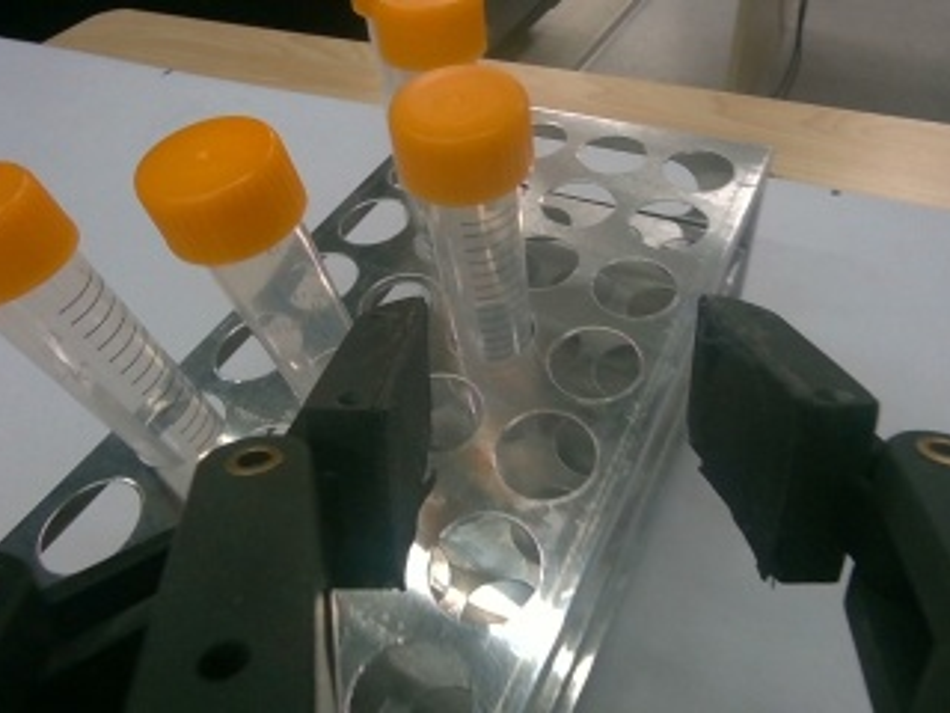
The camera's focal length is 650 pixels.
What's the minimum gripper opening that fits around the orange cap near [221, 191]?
About 1.9cm.
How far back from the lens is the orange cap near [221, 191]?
About 8.4cm.
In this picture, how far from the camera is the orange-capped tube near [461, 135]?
About 9.3cm.
